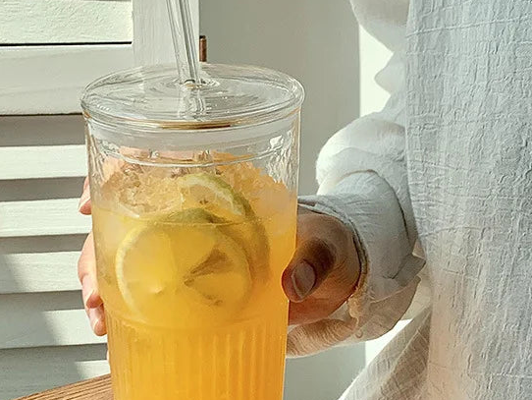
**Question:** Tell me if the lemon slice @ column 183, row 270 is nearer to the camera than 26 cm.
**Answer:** No.

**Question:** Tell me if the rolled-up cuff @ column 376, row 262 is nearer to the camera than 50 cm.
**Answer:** No.

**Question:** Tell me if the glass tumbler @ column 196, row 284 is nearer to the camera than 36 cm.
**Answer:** No.

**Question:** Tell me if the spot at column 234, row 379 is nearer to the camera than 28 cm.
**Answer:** No.

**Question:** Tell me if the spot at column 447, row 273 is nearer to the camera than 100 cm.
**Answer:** Yes.

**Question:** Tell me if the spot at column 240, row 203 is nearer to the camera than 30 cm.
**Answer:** No.

